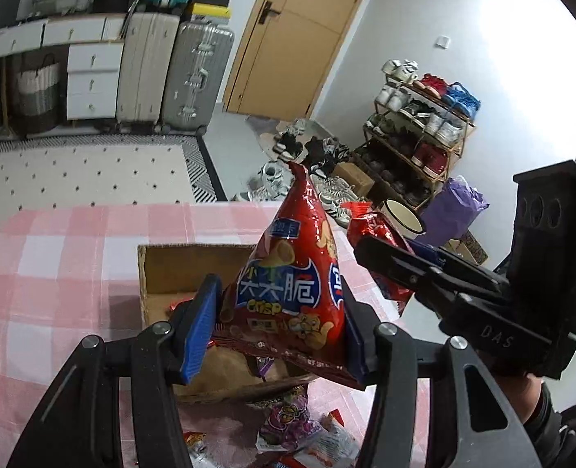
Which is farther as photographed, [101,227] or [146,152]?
[146,152]

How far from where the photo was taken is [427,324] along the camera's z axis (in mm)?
1501

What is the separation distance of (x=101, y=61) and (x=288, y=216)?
214.3 centimetres

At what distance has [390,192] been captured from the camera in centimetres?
218.8

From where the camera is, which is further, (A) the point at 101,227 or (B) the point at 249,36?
(B) the point at 249,36

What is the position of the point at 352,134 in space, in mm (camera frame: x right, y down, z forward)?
(826, -1247, 2928)

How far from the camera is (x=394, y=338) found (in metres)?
0.071

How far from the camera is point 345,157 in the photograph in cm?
266.8

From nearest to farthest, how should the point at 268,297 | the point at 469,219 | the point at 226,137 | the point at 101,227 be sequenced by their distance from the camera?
the point at 268,297
the point at 101,227
the point at 469,219
the point at 226,137

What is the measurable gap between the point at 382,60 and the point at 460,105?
138.4 cm

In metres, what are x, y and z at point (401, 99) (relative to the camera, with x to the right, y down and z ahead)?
(1.093, -1.261, 1.969)

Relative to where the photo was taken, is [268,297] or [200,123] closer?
[268,297]

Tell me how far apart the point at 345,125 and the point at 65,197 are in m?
3.104

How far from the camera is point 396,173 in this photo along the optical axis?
2.252 m

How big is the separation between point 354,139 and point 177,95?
2122 mm

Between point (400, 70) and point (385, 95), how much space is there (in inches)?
12.70

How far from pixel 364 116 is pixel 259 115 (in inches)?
52.06

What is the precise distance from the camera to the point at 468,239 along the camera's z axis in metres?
1.842

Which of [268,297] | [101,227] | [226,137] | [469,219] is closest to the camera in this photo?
[268,297]

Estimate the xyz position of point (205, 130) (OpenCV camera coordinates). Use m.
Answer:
(-0.780, -0.984, 2.156)

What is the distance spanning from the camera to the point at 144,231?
1.453ft

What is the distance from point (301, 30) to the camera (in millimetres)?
2242

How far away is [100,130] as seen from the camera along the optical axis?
1.597 meters
